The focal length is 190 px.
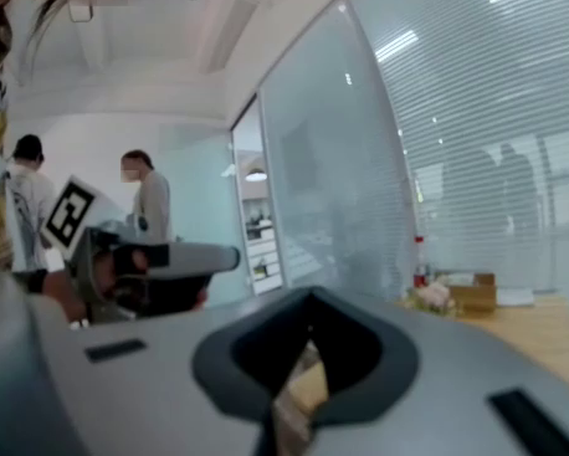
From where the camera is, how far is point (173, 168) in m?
2.012

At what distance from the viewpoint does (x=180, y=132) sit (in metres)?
2.038

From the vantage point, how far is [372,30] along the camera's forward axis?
532 mm

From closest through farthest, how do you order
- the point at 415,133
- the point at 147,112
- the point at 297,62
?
1. the point at 415,133
2. the point at 297,62
3. the point at 147,112

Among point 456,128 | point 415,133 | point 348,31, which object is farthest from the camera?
point 348,31

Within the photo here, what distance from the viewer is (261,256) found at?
262.9 cm

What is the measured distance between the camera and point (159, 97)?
1.898 m

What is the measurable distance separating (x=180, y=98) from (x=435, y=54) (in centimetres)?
281.6

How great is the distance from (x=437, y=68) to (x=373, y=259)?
860 millimetres

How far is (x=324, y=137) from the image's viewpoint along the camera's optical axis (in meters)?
0.949

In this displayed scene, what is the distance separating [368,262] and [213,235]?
1.872 meters

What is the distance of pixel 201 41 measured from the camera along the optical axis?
5.441ft

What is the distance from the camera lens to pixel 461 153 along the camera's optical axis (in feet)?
1.416

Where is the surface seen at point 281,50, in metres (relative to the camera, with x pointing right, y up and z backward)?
(-0.066, 1.424, -1.115)

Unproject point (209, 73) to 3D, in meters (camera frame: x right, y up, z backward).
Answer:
(-1.216, 2.267, -2.187)

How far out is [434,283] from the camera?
1.464 ft

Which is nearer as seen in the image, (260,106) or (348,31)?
(348,31)

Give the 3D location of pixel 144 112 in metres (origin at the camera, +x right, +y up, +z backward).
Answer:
(-1.827, 1.376, -1.828)

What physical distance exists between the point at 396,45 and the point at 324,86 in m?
0.463

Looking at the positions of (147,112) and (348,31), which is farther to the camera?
(147,112)

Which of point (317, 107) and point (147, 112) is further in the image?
point (147, 112)

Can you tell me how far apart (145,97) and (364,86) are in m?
2.696

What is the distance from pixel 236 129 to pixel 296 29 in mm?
1529
